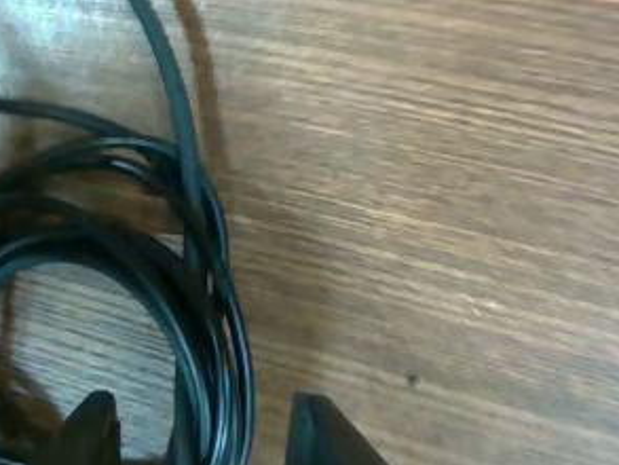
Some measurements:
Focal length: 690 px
camera range to the point at (596, 115) - 14.1 cm
estimated depth of the point at (533, 201) - 14.4 cm
the point at (398, 77) depth value - 14.5 cm
the point at (368, 406) depth - 15.4 cm
the point at (381, 318) depth value - 15.1 cm
est. distance the point at (368, 406) to the point at (398, 77) - 7.1 cm
